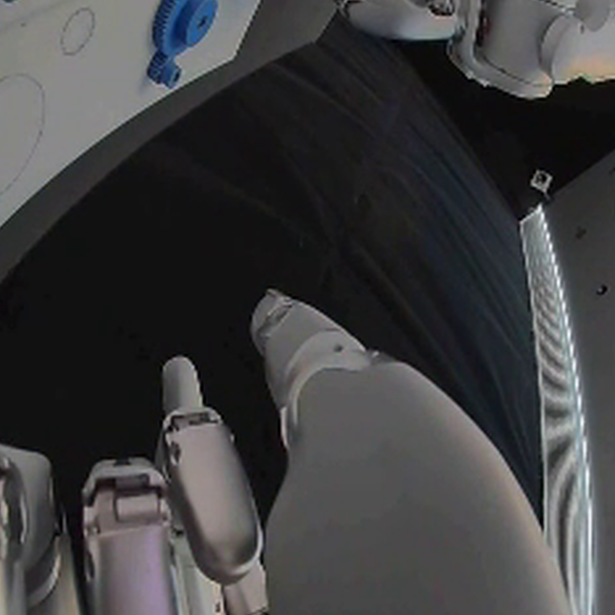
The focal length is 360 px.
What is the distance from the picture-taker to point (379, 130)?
5.397ft

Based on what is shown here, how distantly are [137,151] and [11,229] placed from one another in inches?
6.52

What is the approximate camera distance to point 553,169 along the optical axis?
9.078 feet

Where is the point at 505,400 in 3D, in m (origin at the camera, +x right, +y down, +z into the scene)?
(0.907, 0.295, 1.458)

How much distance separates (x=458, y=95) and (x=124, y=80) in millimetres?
3257

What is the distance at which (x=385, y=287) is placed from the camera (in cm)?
113.5

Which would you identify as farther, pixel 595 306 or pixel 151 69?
pixel 595 306

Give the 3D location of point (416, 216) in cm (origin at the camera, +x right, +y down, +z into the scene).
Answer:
(46.2, -32.3, 150.6)

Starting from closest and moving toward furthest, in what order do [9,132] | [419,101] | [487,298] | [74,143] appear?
[9,132], [74,143], [487,298], [419,101]

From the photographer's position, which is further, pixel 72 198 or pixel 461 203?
pixel 461 203

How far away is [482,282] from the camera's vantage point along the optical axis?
1744mm

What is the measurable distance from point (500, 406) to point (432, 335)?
0.510 metres

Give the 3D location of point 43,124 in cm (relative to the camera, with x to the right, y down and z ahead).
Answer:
(-15.1, -9.7, 17.3)

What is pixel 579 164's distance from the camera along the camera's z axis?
8.561ft

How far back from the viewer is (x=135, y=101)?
26.1 centimetres

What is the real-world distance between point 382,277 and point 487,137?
250.1 cm

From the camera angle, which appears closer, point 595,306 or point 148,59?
point 148,59

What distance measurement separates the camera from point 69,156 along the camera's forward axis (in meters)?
0.218

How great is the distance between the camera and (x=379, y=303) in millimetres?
1083

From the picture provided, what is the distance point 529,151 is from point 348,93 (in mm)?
2163

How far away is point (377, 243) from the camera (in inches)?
47.60

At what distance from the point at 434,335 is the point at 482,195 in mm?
1647

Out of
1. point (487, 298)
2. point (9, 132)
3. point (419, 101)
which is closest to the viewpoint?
point (9, 132)
